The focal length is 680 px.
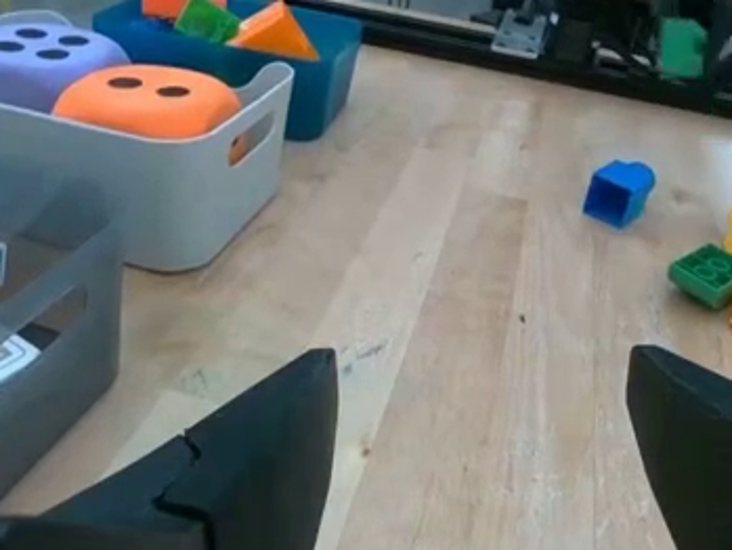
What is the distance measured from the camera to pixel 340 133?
0.544 metres

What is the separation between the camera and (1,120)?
341mm

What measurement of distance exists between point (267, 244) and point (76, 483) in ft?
0.588

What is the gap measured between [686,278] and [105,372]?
0.320 m

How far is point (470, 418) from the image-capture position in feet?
1.037

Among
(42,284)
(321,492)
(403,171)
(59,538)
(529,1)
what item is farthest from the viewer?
(529,1)

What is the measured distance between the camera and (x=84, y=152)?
339mm

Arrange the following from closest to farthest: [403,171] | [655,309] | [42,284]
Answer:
[42,284] → [655,309] → [403,171]

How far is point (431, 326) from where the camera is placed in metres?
0.366

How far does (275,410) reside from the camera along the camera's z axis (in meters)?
0.082

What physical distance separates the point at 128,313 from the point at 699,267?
32.6 cm

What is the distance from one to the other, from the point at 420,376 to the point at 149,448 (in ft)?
0.416

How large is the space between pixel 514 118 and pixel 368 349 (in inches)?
13.44

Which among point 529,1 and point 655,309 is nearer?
point 655,309

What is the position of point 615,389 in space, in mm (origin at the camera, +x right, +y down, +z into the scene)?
(127, 58, 338)

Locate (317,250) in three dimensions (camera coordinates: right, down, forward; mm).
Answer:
(-28, -15, 413)

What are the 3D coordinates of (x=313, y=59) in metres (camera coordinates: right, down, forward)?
(-0.037, -0.153, 0.481)

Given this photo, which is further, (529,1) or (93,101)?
(529,1)

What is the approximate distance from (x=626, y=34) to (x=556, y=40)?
74mm

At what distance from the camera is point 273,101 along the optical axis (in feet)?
1.312

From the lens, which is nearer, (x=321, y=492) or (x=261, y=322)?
(x=321, y=492)

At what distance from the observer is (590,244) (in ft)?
1.468

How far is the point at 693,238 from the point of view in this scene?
0.464 meters
